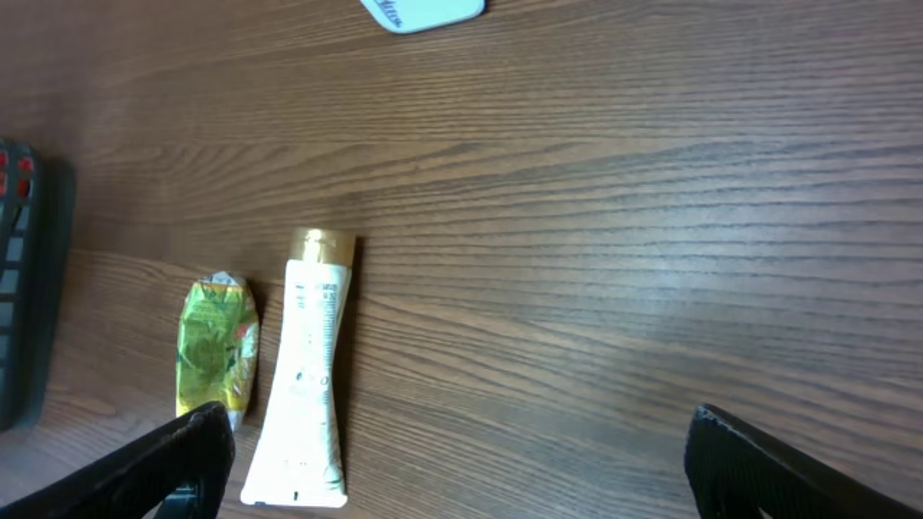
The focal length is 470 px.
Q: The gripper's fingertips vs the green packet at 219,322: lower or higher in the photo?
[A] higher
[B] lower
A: [B] lower
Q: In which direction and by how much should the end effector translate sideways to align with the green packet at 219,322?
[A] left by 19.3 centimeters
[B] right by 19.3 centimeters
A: [A] left by 19.3 centimeters
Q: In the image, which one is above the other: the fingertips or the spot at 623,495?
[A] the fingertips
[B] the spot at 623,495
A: [A] the fingertips
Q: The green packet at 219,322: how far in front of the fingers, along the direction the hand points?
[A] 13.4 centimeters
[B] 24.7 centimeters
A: [B] 24.7 centimeters
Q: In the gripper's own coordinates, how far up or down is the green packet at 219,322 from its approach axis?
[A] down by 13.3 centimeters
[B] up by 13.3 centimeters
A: [A] down by 13.3 centimeters
